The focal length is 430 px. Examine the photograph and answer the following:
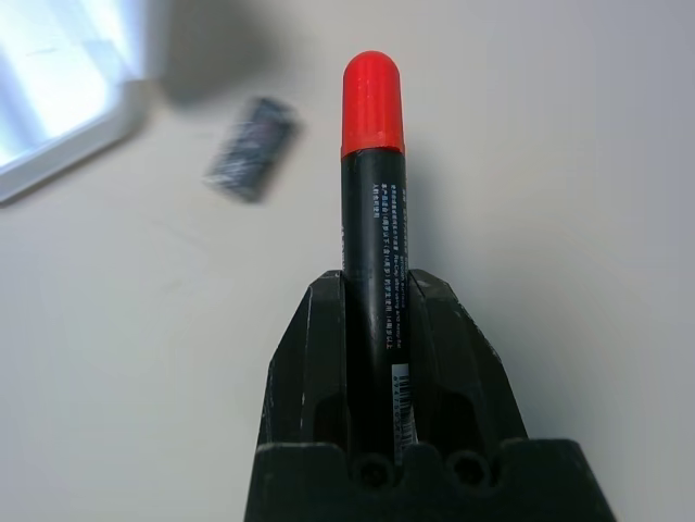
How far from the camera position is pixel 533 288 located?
18.6 cm

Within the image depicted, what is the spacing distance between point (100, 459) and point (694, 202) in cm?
27.9

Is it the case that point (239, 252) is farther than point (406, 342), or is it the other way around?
point (239, 252)

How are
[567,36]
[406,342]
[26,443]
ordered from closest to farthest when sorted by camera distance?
[406,342]
[26,443]
[567,36]

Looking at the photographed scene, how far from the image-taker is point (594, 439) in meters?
0.178

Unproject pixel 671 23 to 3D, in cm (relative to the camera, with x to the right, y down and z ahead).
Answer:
(16.0, -11.5, 20.6)

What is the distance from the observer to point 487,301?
0.184 metres

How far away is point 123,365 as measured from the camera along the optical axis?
174 millimetres

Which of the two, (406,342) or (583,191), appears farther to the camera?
(583,191)

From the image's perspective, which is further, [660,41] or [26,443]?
[660,41]

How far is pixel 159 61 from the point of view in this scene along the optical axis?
192 mm

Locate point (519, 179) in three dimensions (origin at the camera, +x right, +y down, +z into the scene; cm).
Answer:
(8.0, -3.6, 19.2)

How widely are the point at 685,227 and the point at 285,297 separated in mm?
183

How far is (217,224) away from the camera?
18.4 cm

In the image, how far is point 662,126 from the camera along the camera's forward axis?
0.651 feet

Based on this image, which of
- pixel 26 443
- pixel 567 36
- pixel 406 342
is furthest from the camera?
pixel 567 36

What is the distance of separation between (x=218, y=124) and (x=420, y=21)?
10.6 cm

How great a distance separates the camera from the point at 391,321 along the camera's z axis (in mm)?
106

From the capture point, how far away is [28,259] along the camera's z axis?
17.9cm

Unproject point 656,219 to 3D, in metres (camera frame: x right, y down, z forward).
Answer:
(0.143, -0.019, 0.192)

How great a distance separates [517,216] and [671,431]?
0.111 metres

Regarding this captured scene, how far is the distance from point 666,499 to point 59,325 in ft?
0.857

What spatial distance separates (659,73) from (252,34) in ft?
0.633
